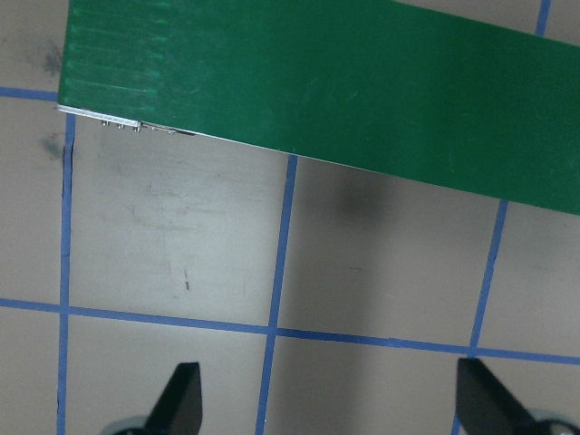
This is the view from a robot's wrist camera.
Depth-wise, point 527,60 or point 198,163: which comes first?
Point 527,60.
Point 90,223 — depth?
Around 46.9cm.
Under 76cm from the camera, point 122,160? True or false?
True.
What is the depth value of point 552,26?
Around 44.6cm.
Estimate depth: point 566,188.
Around 39.9cm.
Point 488,58 is less than 30cm from camera, true? True or false?
False.
